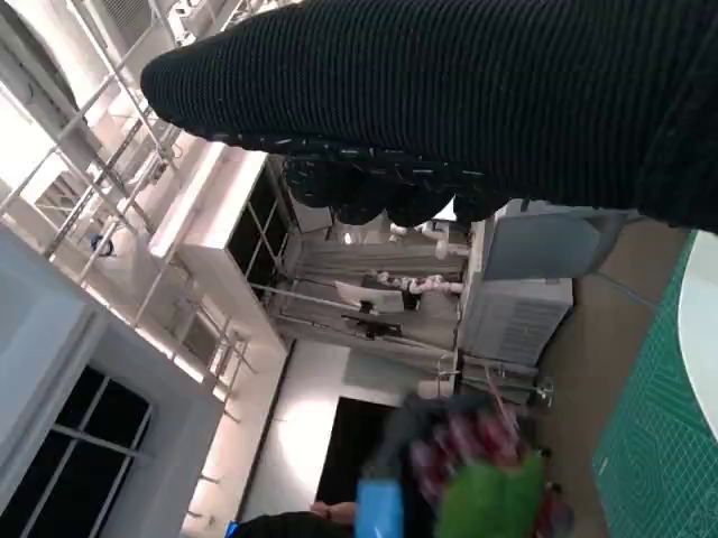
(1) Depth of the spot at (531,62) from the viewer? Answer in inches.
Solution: 2.3 inches
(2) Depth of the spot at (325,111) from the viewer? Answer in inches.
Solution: 2.8 inches
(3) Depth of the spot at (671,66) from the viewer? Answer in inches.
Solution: 2.0 inches
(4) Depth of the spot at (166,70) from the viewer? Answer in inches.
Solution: 3.3 inches
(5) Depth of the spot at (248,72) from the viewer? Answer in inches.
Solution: 2.9 inches
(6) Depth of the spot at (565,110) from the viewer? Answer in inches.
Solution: 2.3 inches
